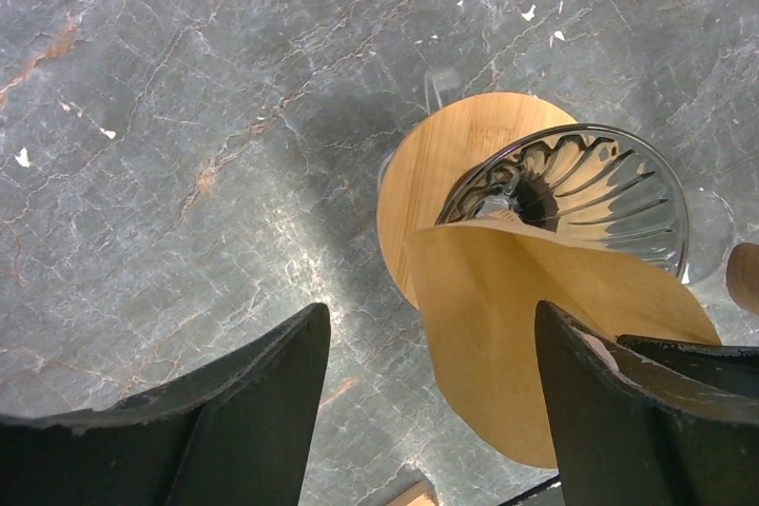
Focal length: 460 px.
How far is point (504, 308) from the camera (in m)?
0.165
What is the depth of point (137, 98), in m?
0.262
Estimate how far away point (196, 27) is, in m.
0.260
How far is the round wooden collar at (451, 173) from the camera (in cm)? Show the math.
Physical size ≈ 9.9 cm
Opposite edges: (382, 254), (521, 94)
Apparent size = √((521 − 382)² + (254 − 94)²) = 212 px
Distance from the camera = focal length × physical size / apparent size = 460 × 9.9 / 212 = 21.5 cm
